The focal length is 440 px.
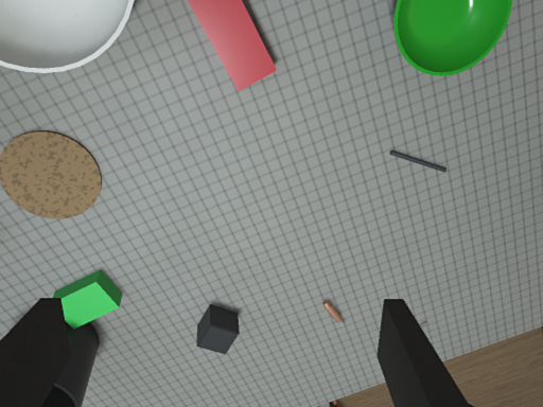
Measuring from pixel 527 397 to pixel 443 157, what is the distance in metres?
1.738

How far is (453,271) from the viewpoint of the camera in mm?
509

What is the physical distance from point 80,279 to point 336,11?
352mm

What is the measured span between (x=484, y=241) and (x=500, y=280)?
6.8cm

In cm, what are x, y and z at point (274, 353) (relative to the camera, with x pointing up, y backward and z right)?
(-18.2, -53.6, 0.3)

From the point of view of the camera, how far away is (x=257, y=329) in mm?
513

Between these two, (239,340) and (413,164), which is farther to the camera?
(239,340)

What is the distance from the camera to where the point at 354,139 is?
16.32 inches

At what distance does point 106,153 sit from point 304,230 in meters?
0.205

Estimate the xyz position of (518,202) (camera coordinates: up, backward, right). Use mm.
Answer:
(1, -474, 264)

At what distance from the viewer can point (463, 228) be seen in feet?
1.578

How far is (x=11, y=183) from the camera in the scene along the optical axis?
38.9 centimetres

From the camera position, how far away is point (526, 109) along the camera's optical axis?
42.2cm

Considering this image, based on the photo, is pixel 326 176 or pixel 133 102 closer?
pixel 133 102

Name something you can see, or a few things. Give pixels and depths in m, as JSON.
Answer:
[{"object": "bowl", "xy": [449, 32], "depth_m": 0.374}, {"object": "plug", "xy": [333, 313], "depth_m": 0.504}, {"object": "block", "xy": [234, 39], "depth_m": 0.342}, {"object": "coaster", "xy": [50, 174], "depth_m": 0.389}]

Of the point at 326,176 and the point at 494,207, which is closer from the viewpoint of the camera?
the point at 326,176

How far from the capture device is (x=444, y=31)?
1.224 feet

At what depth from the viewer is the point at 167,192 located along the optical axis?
416 millimetres
